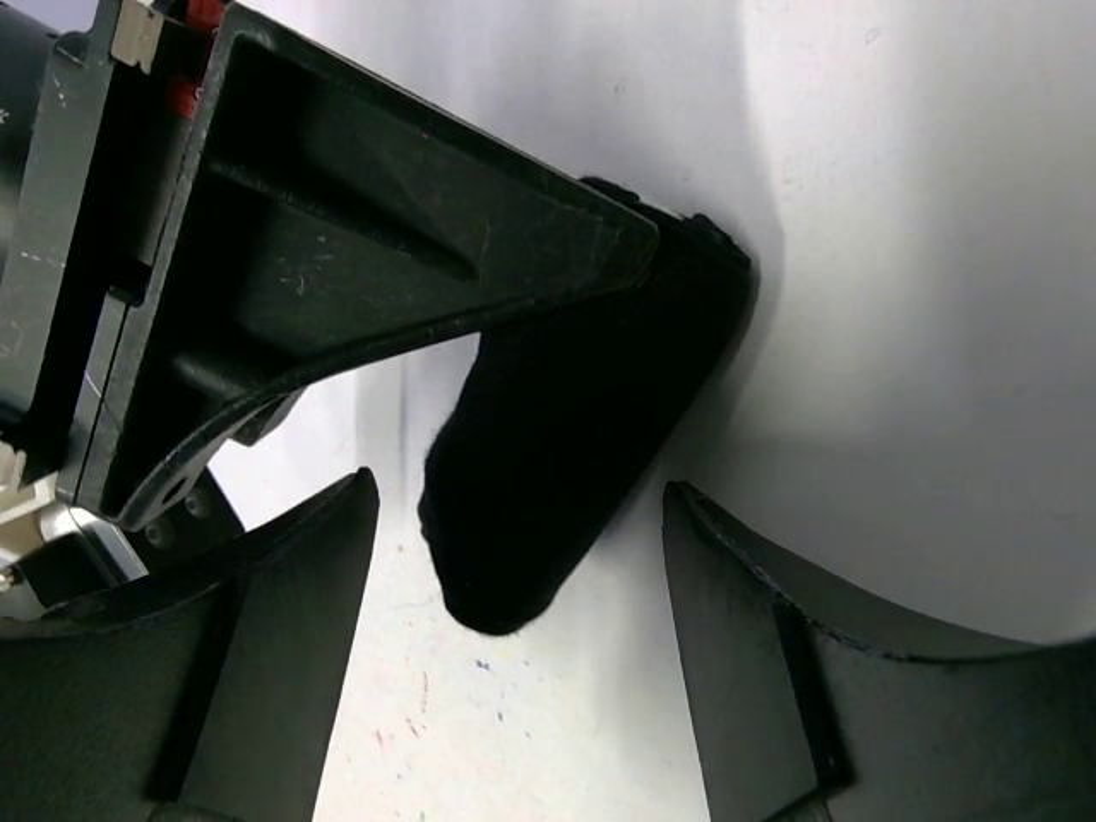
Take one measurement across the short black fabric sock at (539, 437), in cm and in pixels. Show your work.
Physical span: about 9.6 cm
Edges: (440, 583), (689, 220)
Span in pixels = sqrt((689 - 440)^2 + (583 - 220)^2) = 440 px
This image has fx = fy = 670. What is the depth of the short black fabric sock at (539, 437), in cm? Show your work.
Distance = focal length * physical span / span in pixels = 670 * 9.6 / 440 = 14.6 cm
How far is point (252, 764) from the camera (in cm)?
9.0
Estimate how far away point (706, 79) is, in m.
0.16
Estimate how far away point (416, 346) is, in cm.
12.8
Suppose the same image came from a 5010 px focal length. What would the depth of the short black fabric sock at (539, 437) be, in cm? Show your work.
Distance = focal length * physical span / span in pixels = 5010 * 9.6 / 440 = 109.3 cm
